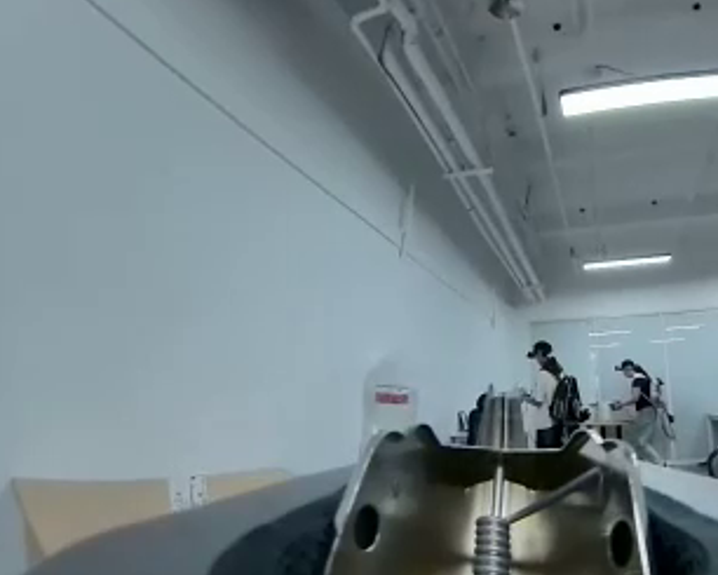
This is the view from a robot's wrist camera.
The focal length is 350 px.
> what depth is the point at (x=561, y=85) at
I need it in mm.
Looks like 2537mm.
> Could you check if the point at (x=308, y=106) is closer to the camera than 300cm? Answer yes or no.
yes
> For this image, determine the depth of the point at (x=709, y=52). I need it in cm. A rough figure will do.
Around 162cm.
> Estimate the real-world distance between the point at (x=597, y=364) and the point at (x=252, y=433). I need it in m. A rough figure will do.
5.07m
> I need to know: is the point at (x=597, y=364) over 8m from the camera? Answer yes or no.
no
